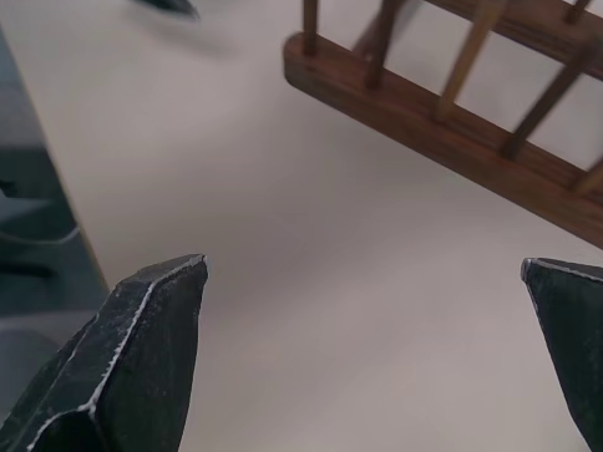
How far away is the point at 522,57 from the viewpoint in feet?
0.901

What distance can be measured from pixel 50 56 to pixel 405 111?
0.630ft

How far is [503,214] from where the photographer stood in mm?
246

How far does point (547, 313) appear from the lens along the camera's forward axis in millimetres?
93

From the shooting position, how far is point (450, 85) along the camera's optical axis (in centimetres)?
22.3

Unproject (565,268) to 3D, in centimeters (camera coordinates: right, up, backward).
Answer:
(4.9, -0.8, -8.8)

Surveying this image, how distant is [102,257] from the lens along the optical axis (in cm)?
23.1

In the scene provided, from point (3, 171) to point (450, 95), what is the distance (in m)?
0.411

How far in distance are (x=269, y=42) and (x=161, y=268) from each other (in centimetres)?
21.4

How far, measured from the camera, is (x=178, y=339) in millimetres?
85

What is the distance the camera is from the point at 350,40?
0.280 meters

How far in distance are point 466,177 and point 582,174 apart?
55mm

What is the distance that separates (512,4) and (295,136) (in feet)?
0.486

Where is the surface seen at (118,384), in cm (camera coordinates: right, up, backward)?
(-2.3, -2.0, -6.3)

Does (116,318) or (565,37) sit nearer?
(116,318)

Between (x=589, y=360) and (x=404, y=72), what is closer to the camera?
(x=589, y=360)

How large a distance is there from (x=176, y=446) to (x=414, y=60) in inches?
9.88

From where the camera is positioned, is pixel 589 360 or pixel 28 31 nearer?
pixel 589 360

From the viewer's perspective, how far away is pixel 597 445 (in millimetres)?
76

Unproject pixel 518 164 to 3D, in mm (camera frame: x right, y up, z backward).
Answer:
(106, 30, -233)

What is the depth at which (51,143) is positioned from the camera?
0.250 m
